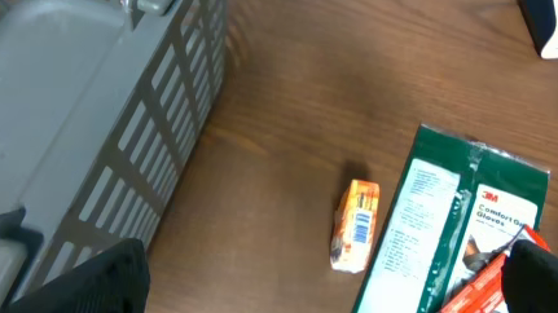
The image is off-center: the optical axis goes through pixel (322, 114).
Give three numbers, x, y, z, in centimeters: the position of the orange snack packet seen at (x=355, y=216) relative to the camera, with axes x right, y down, z forward.
(2.9, 8.9, 36.4)
